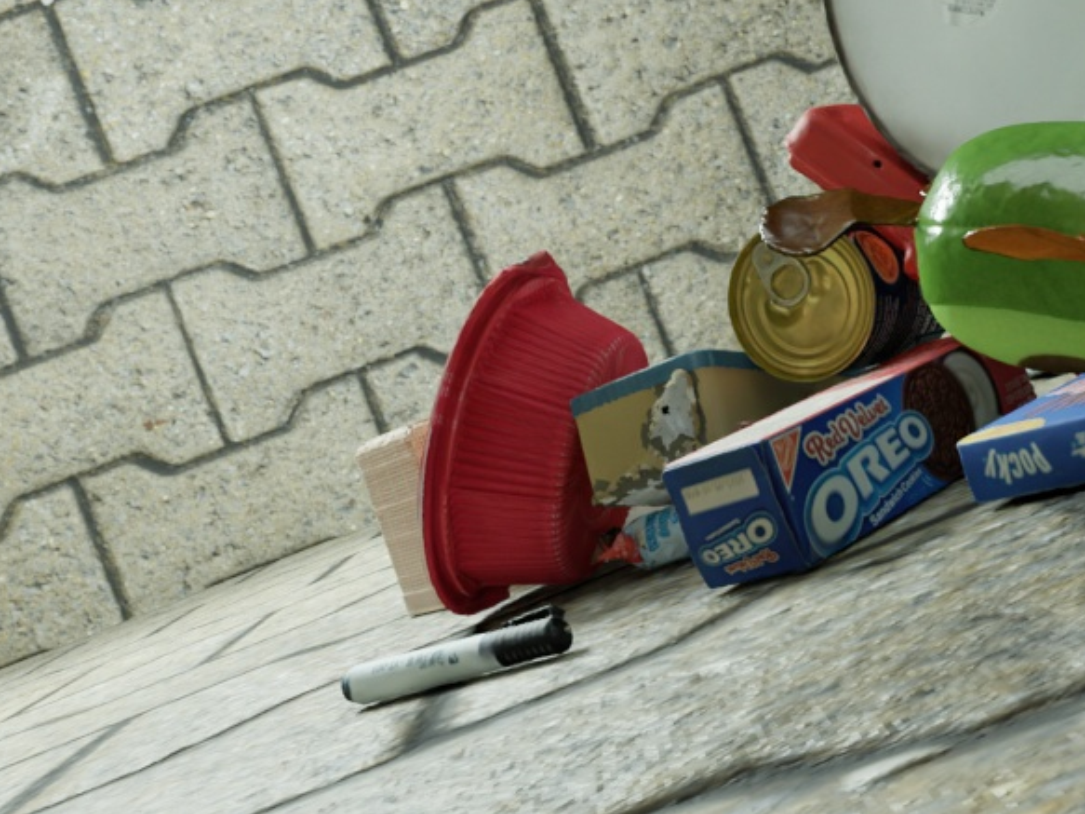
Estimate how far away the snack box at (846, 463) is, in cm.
73.4
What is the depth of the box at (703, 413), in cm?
85.5
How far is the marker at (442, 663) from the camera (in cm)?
71.1
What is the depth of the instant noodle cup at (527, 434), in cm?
88.8
